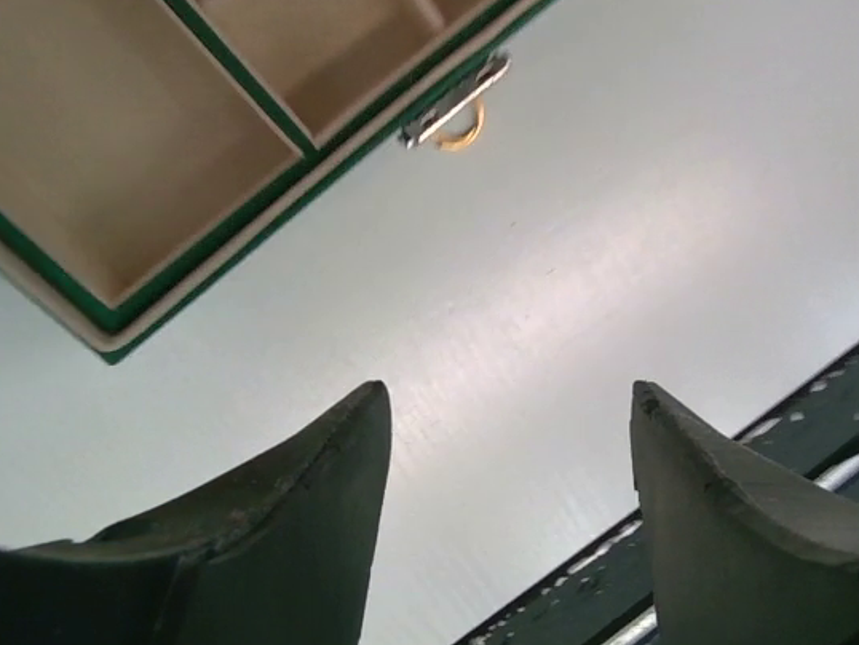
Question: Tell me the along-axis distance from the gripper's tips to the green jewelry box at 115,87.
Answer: 7 cm.

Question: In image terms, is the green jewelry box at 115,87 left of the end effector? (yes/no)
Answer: Yes.

